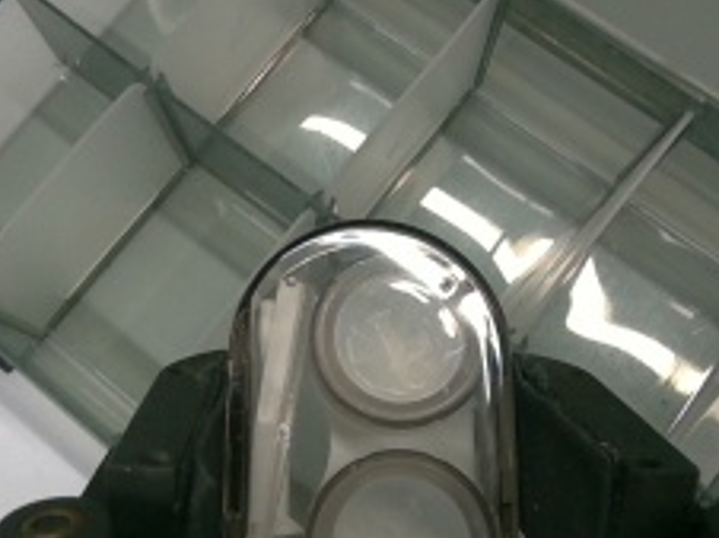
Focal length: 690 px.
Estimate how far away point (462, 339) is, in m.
0.09
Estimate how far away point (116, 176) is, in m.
0.16
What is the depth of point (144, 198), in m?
0.18
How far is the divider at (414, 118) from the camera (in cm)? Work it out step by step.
Real span ≈ 5.4 cm
Edge pixels: (338, 210), (491, 27)
Span in the image = √((491 - 338)² + (210 - 27)²) = 239 px
Depth = focal length · real span / span in the image = 690 · 5.4 / 239 = 15.6 cm
